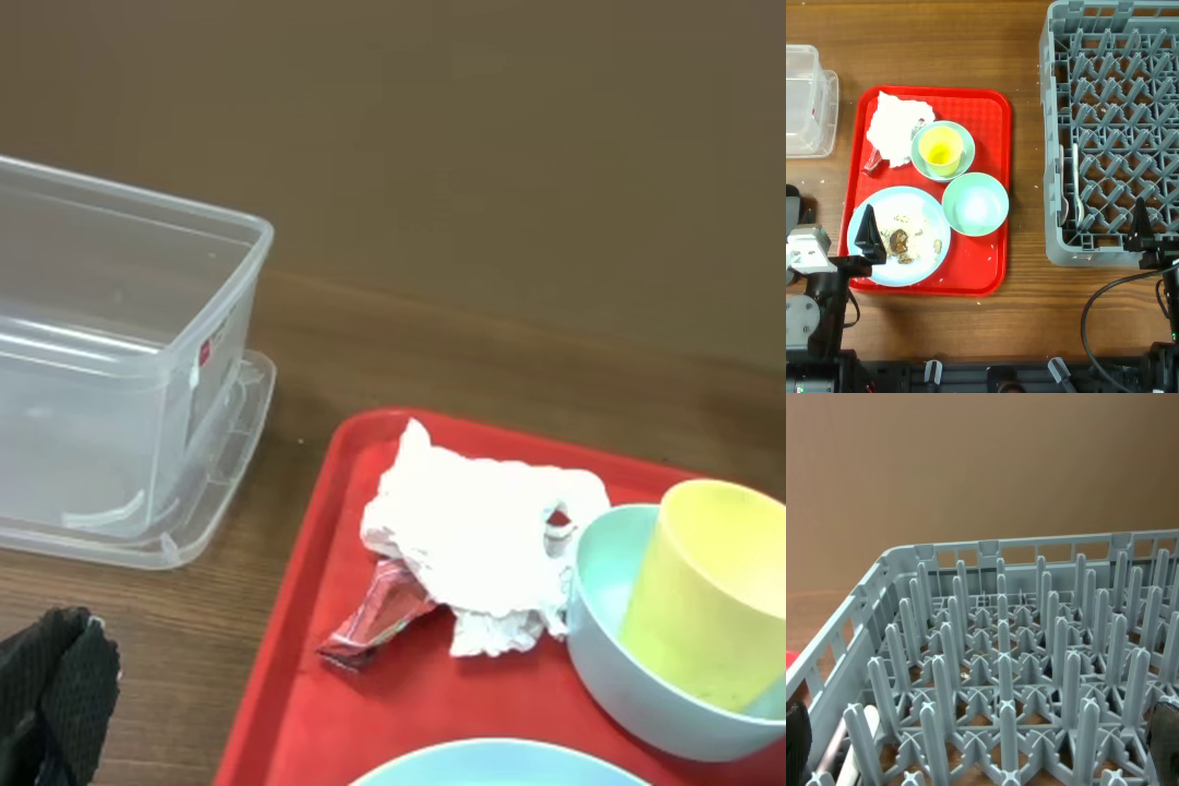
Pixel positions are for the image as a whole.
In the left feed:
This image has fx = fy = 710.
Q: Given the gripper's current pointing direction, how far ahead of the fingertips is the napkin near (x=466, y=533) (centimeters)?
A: About 19.0 centimeters, forward only.
